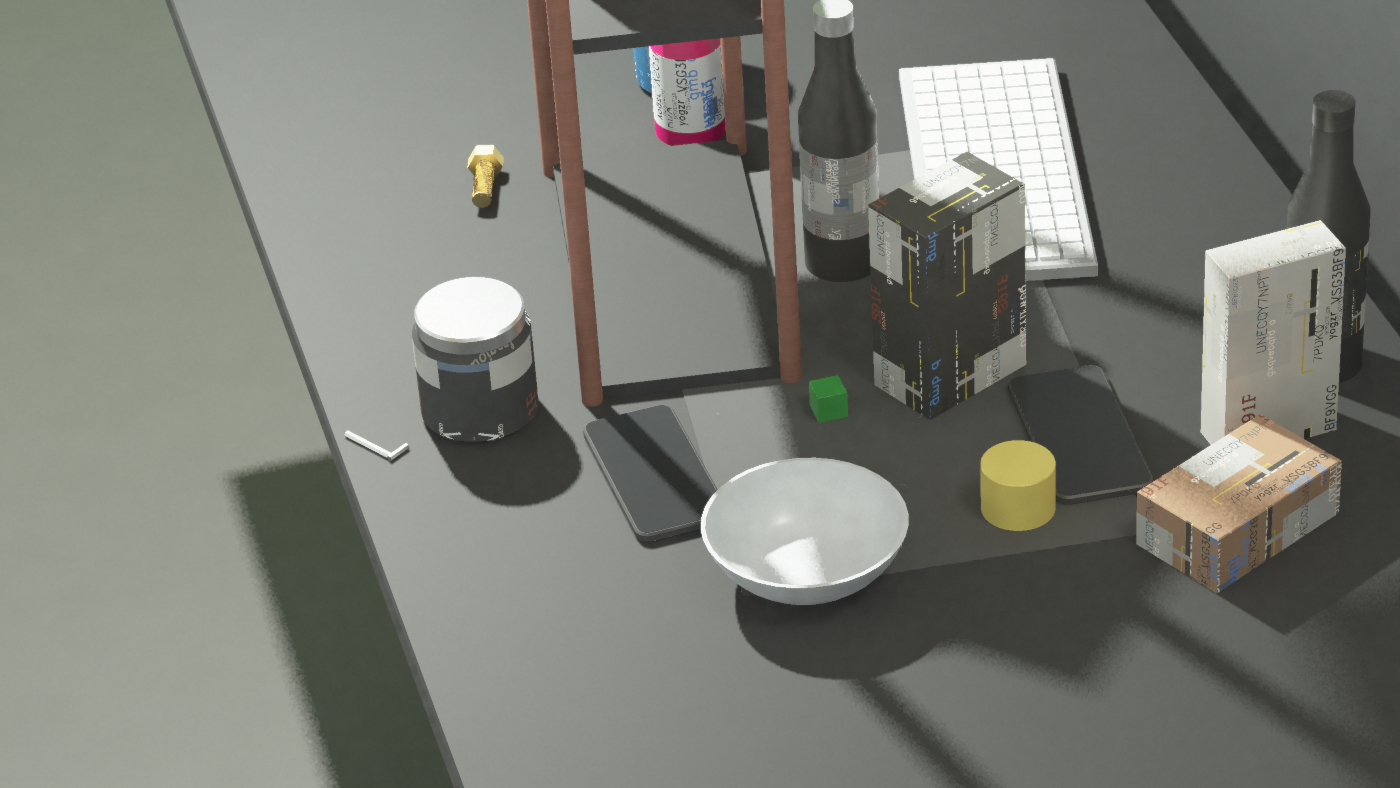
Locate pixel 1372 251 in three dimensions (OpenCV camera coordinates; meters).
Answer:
(0.567, -0.120, 3.366)

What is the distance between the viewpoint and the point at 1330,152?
2.864m

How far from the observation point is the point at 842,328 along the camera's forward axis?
120.43 inches

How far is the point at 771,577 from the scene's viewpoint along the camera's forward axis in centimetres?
281.8

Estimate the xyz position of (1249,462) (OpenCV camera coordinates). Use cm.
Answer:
(38.8, 4.8, 282.2)

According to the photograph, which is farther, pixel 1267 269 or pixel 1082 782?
pixel 1267 269

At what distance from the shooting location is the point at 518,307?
2.939 metres

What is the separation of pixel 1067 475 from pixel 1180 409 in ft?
0.405

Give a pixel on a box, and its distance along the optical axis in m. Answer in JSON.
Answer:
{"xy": [948, 284], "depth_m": 2.902}

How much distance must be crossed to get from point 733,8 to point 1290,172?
84.4 cm

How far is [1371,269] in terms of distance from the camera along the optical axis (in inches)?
132.94

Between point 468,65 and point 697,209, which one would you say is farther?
point 468,65

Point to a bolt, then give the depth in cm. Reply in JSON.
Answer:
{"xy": [484, 173], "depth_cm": 322.4}

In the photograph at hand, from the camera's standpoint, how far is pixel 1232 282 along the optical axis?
9.211ft

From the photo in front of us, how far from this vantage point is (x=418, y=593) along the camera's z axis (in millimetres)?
2832

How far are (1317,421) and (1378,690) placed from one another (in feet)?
0.928

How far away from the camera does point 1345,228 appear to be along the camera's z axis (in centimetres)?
288.7

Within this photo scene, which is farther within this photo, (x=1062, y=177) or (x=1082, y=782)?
(x=1062, y=177)

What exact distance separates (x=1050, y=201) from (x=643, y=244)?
0.324m
